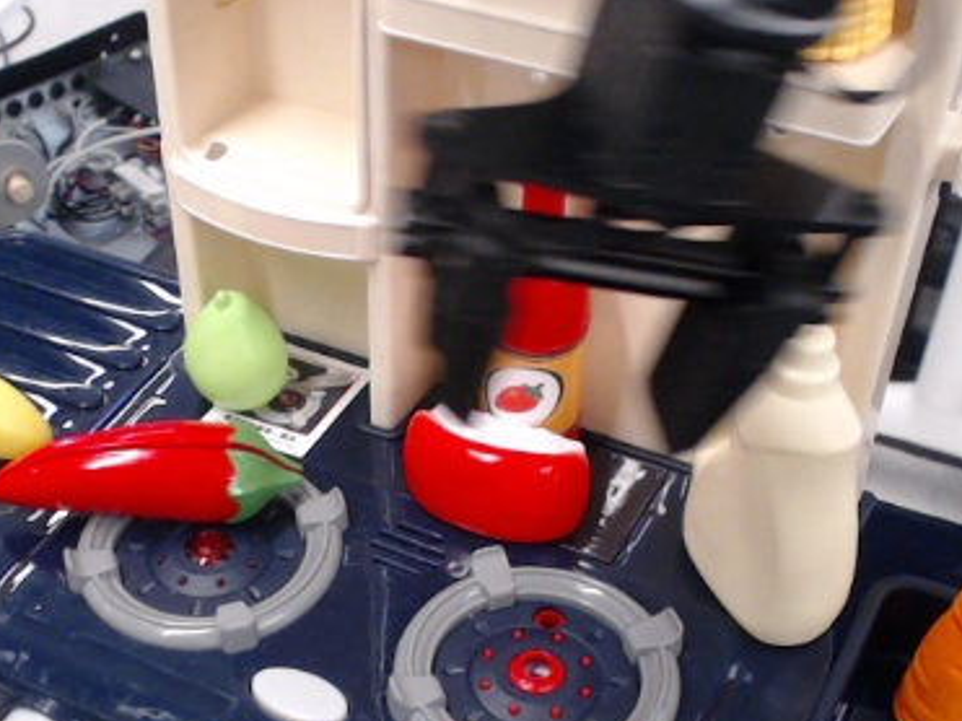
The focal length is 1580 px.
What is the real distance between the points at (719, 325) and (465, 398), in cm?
5.8
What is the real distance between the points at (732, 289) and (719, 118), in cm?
4.9
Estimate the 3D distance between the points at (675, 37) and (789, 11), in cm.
2.0
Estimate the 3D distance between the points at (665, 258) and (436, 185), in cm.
5.2
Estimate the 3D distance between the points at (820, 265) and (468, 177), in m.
0.08
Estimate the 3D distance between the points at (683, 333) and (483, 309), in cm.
6.2
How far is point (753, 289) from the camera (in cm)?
33.5
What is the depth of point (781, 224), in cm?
32.4
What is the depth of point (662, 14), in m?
0.29
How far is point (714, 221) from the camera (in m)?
0.32
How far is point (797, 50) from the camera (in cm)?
28.3
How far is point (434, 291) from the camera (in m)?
0.35
